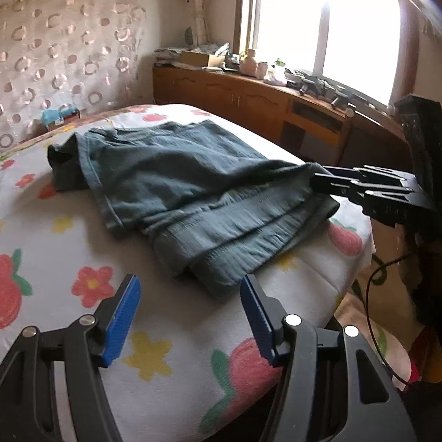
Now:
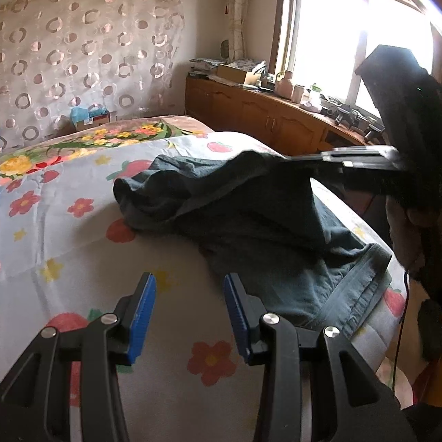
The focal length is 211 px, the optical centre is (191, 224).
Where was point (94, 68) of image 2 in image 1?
[61, 70]
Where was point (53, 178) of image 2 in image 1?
[10, 165]
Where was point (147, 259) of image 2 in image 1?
[62, 207]
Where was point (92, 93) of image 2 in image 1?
[61, 94]
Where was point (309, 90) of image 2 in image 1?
[273, 65]
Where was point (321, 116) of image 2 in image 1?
[286, 89]
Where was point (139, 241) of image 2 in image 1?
[60, 195]
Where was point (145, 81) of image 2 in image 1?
[112, 76]
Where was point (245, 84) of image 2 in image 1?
[209, 67]
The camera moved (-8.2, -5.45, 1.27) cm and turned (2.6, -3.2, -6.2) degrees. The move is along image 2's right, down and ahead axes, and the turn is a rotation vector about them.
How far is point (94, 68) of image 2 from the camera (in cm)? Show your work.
Same point in image 1: (61, 70)
Lens distortion: too large to triangulate
Depth ≈ 129.1 cm
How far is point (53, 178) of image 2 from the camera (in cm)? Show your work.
Same point in image 1: (10, 165)
Lens distortion: too large to triangulate
Depth ≈ 26.9 cm
